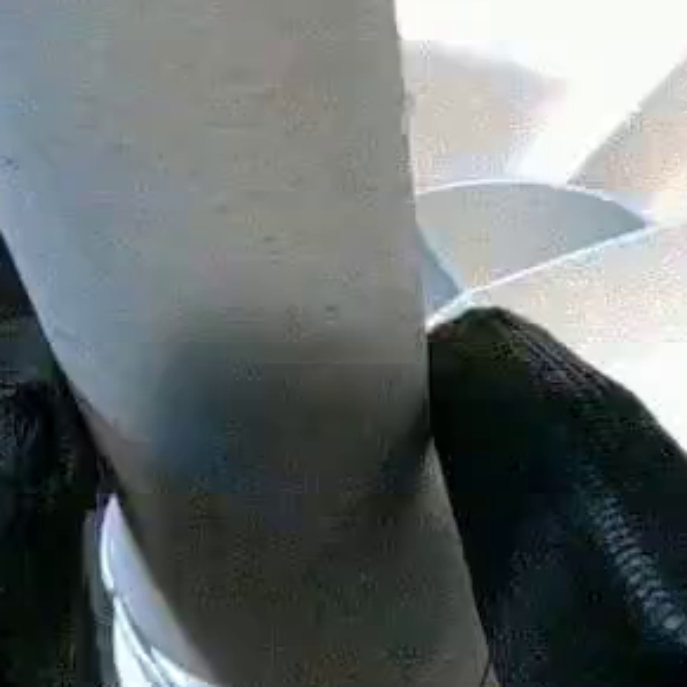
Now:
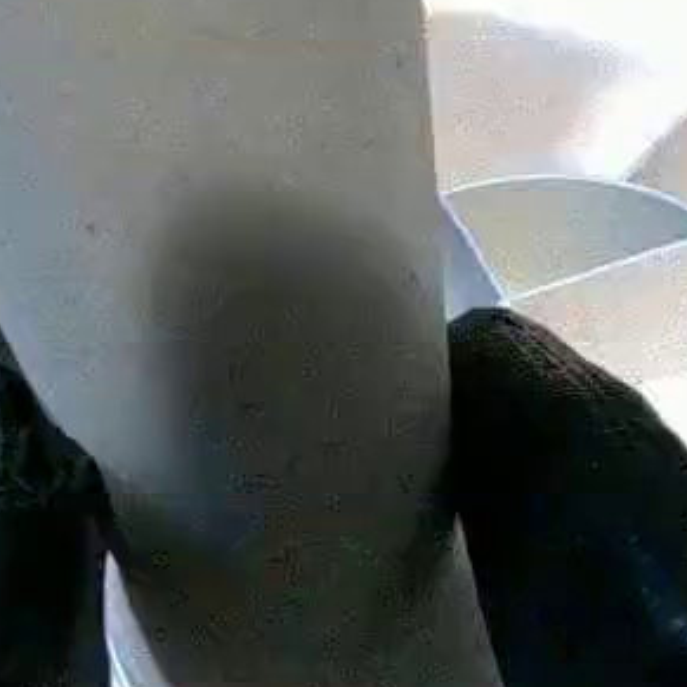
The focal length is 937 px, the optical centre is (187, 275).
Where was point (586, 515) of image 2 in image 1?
on the gripper
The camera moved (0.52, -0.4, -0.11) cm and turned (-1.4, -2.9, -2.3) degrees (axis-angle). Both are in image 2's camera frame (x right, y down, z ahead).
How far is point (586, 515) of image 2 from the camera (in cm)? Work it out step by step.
Same point in image 1: it moves with the camera, so can't triangulate
Depth ≈ 7.3 cm
